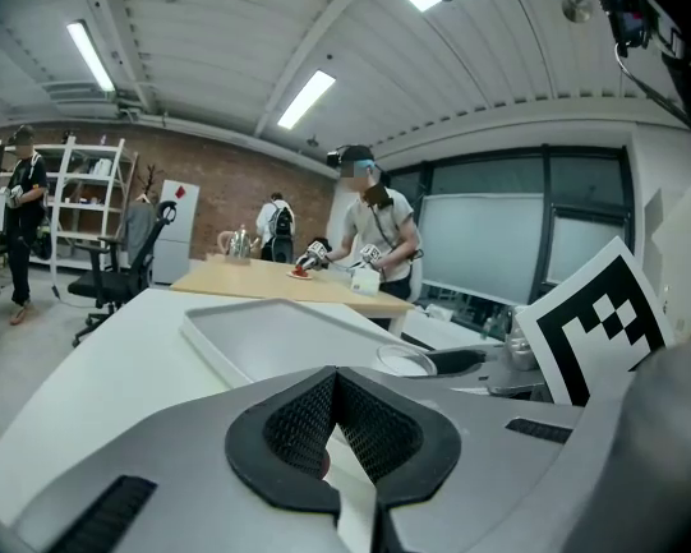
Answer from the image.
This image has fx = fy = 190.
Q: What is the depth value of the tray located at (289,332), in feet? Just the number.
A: 1.1
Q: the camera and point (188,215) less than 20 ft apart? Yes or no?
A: yes
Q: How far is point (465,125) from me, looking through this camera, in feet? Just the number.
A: 5.6
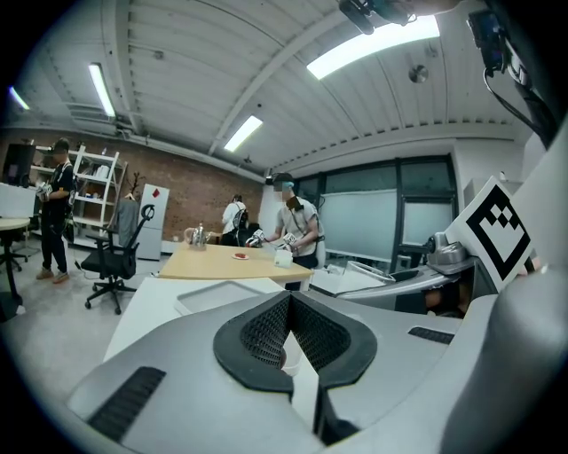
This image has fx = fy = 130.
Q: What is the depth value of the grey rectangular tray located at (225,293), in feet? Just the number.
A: 1.4
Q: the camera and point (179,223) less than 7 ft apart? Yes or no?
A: no
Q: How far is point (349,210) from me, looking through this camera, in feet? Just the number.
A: 8.1
